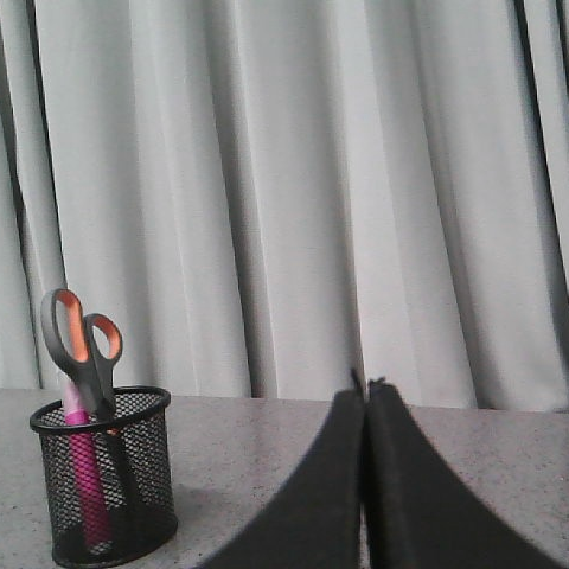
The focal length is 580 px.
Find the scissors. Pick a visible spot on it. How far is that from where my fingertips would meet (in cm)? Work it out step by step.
Where the fingertips would meet: pixel (371, 429), depth ≈ 11.7 cm
Scissors: pixel (85, 364), depth ≈ 42.5 cm
Forward = object depth - fingertip depth = 42.5 - 11.7 = 30.8 cm
Right of the fingertips ≈ -20.6 cm
Down from the fingertips ≈ 3.5 cm
Total distance = √(forward² + right² + down²) = √(30.8² + (-20.6)² + 3.5²) = 37.2 cm
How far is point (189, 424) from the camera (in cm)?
64.3
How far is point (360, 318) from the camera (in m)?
0.693
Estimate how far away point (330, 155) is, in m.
0.707
